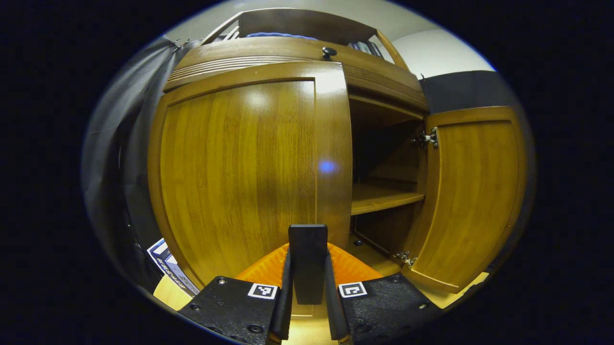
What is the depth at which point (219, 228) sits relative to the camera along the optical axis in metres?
0.139

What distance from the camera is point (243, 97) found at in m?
0.132

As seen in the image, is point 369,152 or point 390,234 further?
point 369,152

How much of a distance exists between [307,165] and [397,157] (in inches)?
14.03

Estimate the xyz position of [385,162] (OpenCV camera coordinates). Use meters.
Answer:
(0.249, -0.047, 0.435)

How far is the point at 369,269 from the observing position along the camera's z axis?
7.8cm

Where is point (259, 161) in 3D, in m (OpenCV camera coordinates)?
(-0.044, -0.015, 0.140)

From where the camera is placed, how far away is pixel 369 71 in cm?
20.7

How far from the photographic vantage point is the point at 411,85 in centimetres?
23.7

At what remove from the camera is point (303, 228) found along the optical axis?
10.8 cm

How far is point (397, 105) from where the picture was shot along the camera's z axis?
240 mm

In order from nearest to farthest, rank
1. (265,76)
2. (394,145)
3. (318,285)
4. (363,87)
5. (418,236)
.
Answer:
(318,285), (265,76), (363,87), (418,236), (394,145)

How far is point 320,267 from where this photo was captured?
0.342 ft

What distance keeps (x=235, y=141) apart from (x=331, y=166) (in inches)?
3.82

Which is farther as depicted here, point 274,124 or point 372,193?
point 372,193

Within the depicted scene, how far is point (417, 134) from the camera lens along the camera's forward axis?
295 millimetres

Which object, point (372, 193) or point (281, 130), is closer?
point (281, 130)

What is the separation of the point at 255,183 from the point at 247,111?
83mm

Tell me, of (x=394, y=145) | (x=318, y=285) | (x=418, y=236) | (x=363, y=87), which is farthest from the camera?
(x=394, y=145)

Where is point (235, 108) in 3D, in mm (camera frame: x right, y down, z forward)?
(-73, -79, 132)

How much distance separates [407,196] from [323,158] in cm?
27.9

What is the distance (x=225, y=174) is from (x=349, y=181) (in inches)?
4.82

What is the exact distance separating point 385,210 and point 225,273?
1.573 ft
